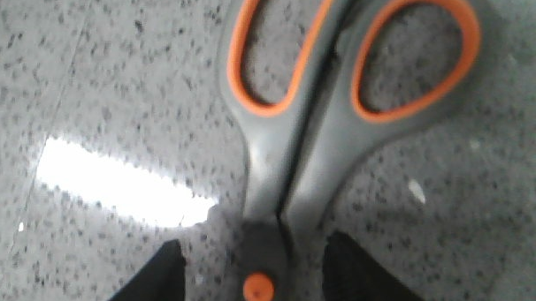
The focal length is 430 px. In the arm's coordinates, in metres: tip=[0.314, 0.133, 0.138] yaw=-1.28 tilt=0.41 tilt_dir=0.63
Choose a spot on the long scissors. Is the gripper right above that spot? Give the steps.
Long scissors: pixel (293, 183)
Spot straight below the gripper: (268, 252)
Gap right in the image: about 0.009 m
Gap up in the image: about 0.022 m
Image right, in the arm's axes = (cos(yaw), sin(yaw)) = (cos(-1.28), sin(-1.28)) = (0.287, -0.958)
Image up, in the arm's axes = (-sin(yaw), cos(yaw)) = (0.958, 0.287)
Move = gap right * image right + gap up * image up = 0.009 * (0.287, -0.958) + 0.022 * (0.958, 0.287) = (0.024, -0.002) m
Target = tip + move = (0.314, 0.133) + (0.024, -0.002) = (0.338, 0.131) m
Distance to move = sqrt(0.024^2 + (-0.002)^2) = 0.024 m
Lined up (within 0.02 m)? 0.024 >= 0.02, so no
